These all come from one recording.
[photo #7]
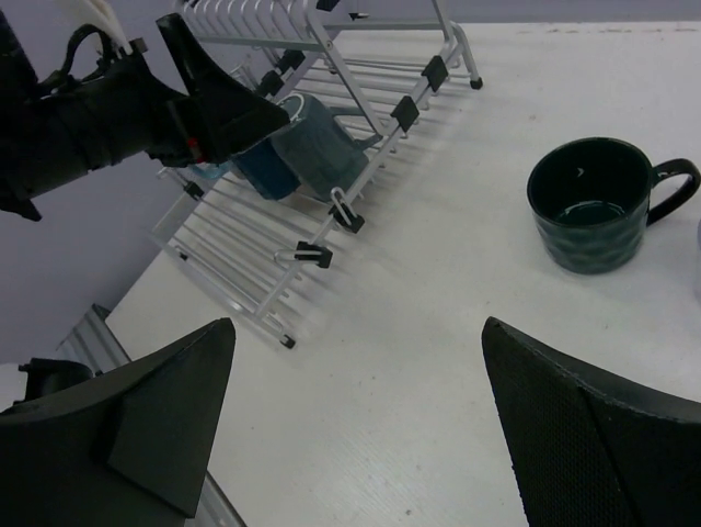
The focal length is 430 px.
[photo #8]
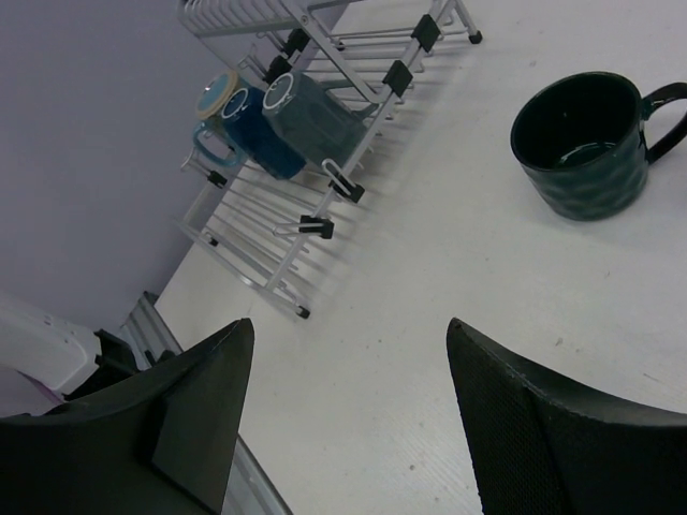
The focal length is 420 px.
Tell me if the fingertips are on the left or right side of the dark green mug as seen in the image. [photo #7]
Left
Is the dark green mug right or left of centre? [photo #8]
Right
